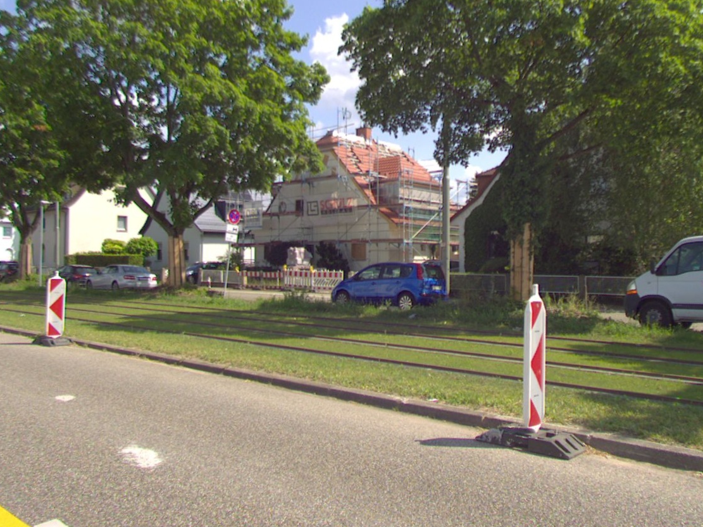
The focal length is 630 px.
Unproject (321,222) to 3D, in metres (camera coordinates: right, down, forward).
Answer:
(-1.84, -2.51, 39.72)

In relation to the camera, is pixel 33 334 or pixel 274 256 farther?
pixel 274 256

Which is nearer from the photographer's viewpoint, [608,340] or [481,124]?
[608,340]

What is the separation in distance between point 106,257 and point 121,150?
91.6 feet

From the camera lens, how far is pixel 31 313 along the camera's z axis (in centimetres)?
1996

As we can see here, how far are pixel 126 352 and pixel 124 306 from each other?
14.0 meters

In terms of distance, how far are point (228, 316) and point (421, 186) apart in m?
23.4

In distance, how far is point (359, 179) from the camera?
39.5 m

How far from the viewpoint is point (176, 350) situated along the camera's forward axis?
10502 millimetres

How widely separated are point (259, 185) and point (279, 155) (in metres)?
2.08

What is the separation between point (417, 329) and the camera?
1462 cm

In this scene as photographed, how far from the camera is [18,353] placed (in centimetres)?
1051

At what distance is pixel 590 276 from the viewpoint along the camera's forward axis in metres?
24.8

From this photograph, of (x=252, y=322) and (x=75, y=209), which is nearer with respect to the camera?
(x=252, y=322)

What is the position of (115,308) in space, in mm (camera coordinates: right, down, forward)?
(-8124, 1487, 22159)

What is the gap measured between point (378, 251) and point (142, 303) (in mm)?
16490

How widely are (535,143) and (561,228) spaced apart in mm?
7531

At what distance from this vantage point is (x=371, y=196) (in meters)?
38.5

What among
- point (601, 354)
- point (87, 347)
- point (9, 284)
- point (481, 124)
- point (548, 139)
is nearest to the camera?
point (601, 354)

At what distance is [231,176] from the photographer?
2943cm

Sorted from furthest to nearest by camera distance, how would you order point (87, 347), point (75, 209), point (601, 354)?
point (75, 209)
point (87, 347)
point (601, 354)

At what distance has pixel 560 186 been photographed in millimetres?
22668

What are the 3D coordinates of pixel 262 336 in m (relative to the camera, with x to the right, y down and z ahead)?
(-1.84, 1.48, 13.34)
